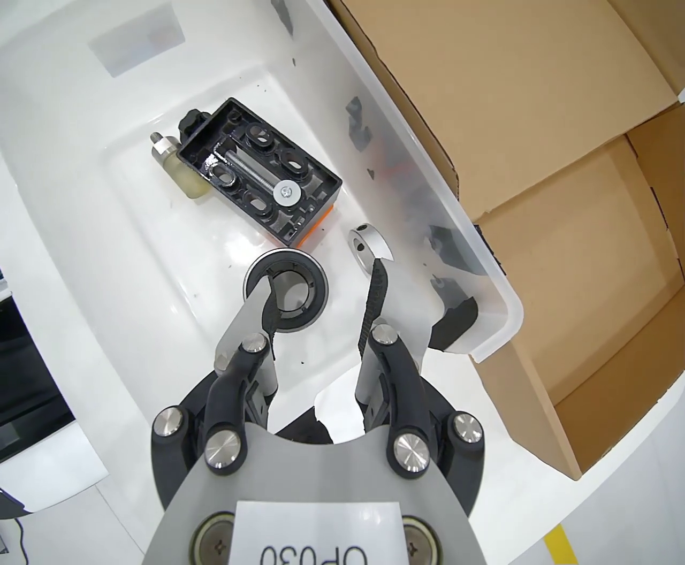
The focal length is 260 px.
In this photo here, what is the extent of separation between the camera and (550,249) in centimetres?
24.3

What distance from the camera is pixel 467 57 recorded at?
7.17 inches

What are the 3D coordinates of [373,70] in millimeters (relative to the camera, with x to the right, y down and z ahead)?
(29, -125, 136)

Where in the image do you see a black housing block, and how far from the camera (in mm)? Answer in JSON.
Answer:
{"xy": [260, 184], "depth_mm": 184}

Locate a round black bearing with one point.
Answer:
(299,300)

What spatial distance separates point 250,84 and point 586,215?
368 mm

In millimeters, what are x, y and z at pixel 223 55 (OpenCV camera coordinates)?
(-92, -217, 221)

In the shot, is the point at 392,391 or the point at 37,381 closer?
the point at 392,391

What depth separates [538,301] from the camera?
239 millimetres

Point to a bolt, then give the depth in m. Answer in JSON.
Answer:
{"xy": [176, 162], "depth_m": 0.197}

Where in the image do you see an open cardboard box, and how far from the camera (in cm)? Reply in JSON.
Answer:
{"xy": [535, 134], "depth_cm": 18.0}

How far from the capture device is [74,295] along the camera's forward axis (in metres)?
0.21

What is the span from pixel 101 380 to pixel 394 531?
0.834ft

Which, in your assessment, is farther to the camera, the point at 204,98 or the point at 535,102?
the point at 204,98

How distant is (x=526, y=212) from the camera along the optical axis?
0.24 m

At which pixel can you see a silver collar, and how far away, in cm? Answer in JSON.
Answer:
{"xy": [368, 245], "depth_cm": 18.1}

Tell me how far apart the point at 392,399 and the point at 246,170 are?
18.0 centimetres

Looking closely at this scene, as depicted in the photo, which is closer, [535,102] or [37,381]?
[535,102]

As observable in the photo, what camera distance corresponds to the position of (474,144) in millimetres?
176

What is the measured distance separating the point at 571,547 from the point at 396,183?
1.71 m

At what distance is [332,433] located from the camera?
0.22 m

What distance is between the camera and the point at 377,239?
0.593 feet
